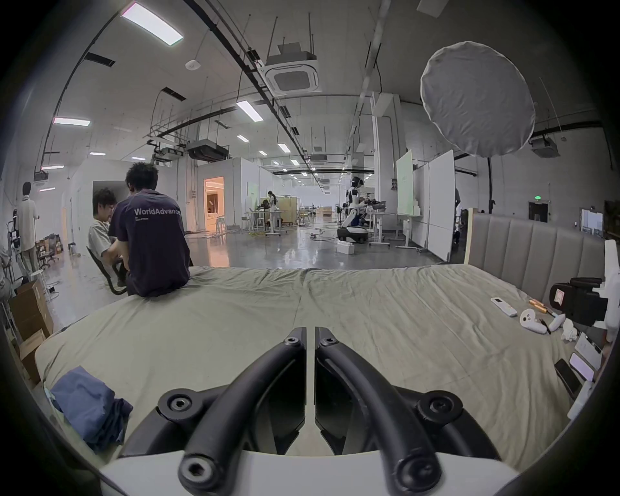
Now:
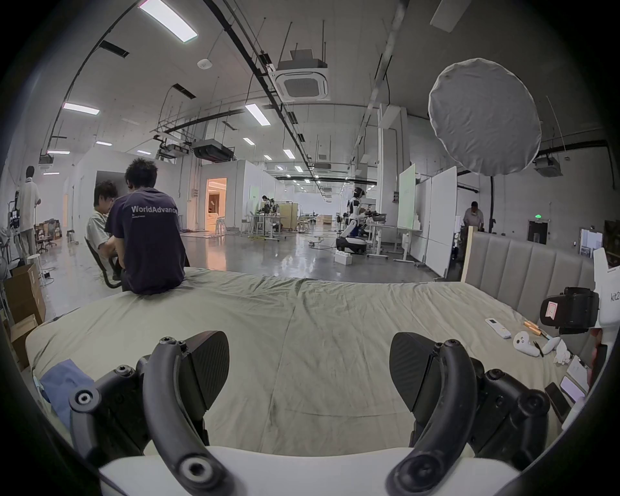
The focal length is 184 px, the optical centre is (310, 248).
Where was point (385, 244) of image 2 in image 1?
[386, 231]
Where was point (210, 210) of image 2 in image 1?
[209, 210]
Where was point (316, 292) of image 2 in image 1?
[321, 280]
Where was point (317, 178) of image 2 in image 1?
[314, 171]
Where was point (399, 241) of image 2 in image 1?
[400, 227]
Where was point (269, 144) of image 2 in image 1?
[264, 139]
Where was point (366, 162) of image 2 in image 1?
[362, 151]
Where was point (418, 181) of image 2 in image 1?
[415, 167]
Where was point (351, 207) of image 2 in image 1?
[350, 197]
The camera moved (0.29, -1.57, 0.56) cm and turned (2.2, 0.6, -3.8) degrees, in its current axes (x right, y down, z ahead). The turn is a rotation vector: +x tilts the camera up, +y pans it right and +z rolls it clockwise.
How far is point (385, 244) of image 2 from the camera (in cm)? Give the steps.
In image 1: (386, 231)
Lens distortion: small
Corrected for the turn = (386, 231) rotated by (-2.2, -0.6, 3.8) degrees = (384, 243)
Shift in x = 384 - 385 = -1 px, too small to triangulate
Depth by eye ≈ 531.5 cm
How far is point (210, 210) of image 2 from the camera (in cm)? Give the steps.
In image 1: (209, 210)
Lens distortion: too large to triangulate
Depth by eye ≈ 668.9 cm
